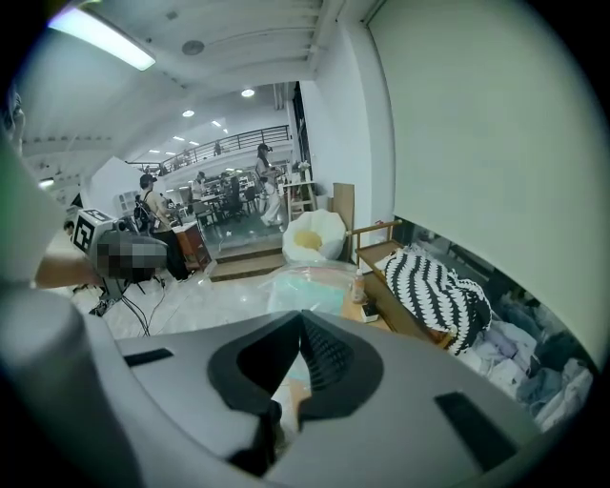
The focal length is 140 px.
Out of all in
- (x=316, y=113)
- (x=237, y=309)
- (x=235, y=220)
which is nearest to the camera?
(x=237, y=309)

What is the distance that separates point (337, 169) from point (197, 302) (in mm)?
2423

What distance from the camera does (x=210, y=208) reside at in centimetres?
320.2

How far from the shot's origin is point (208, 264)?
2.284 metres

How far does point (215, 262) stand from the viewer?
2296mm

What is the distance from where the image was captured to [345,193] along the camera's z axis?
63.12 inches

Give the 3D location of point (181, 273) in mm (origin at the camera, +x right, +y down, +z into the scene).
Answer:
(-1964, 489, 1905)

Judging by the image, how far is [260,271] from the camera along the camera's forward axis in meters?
1.873

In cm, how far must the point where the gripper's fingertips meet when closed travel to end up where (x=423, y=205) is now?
111.8

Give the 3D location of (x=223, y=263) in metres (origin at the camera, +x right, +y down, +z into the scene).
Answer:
(-1.254, 0.326, 2.092)

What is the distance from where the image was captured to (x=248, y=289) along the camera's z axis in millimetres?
1670

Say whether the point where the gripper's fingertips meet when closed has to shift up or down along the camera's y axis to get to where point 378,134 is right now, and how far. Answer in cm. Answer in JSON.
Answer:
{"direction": "up", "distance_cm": 87.4}

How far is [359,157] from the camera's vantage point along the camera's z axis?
3.666 ft

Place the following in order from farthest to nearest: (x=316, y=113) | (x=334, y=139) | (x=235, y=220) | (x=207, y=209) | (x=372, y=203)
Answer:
1. (x=235, y=220)
2. (x=207, y=209)
3. (x=316, y=113)
4. (x=334, y=139)
5. (x=372, y=203)

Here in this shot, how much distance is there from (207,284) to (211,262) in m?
0.655

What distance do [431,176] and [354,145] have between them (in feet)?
2.452

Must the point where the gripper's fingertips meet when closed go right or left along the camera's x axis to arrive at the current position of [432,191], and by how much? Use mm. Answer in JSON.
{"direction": "right", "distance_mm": 813}

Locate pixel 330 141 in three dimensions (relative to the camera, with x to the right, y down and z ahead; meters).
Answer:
(0.355, -1.349, 1.686)

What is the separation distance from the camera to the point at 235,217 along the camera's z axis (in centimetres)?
376.2

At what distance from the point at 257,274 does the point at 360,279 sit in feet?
4.999

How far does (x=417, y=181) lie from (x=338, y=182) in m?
1.080

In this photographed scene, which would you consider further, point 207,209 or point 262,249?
point 207,209

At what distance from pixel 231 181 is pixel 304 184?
2.323m

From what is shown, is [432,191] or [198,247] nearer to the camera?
[432,191]

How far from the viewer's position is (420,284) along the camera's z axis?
1.426 ft

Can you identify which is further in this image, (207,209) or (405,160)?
(207,209)

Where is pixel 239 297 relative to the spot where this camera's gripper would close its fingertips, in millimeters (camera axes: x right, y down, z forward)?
(-736, 589, 1442)
